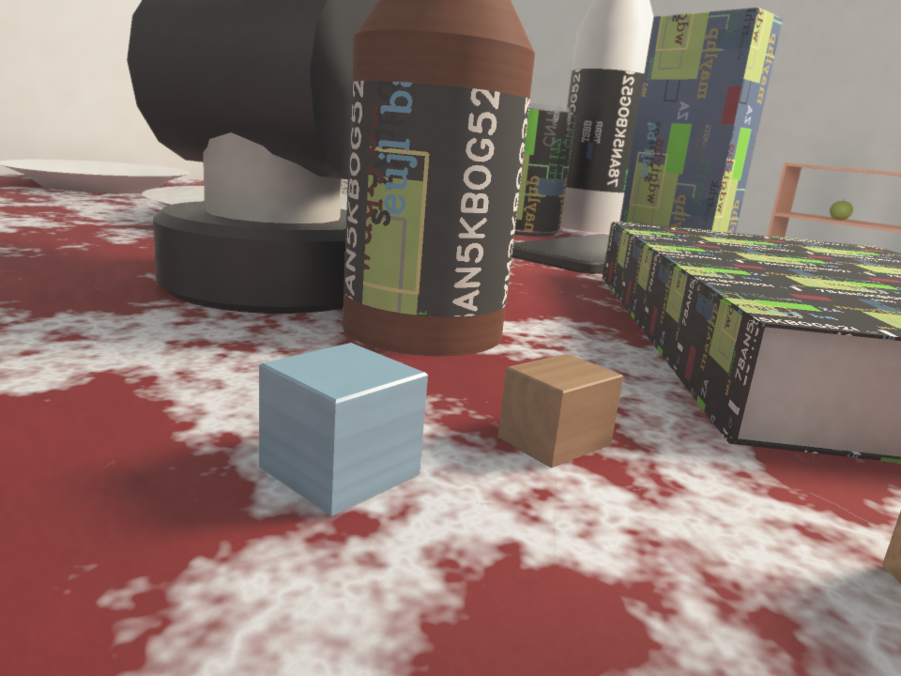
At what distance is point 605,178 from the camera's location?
0.615 m

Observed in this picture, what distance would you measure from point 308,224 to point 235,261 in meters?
0.037

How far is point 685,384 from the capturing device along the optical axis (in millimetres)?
222

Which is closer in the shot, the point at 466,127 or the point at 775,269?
the point at 466,127

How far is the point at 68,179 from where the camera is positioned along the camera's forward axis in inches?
22.16

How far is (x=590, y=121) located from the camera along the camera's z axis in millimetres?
604

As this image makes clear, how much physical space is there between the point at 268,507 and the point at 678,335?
166 millimetres

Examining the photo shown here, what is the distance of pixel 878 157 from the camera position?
2924 millimetres

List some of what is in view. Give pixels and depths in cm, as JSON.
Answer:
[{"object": "box", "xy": [699, 117], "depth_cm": 50.3}, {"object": "plate", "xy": [93, 180], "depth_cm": 56.7}]

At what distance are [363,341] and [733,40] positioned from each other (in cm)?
40.9

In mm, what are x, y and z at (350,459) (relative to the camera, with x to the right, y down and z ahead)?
(-20, 25, 128)

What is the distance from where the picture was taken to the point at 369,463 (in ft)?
0.436

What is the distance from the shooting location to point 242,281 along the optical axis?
0.254 metres

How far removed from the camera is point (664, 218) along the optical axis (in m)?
0.537

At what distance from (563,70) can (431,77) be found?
13.586 ft

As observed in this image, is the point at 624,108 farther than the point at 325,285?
Yes

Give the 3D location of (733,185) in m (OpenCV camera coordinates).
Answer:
(0.227, -0.123, 0.510)

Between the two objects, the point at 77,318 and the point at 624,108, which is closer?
the point at 77,318
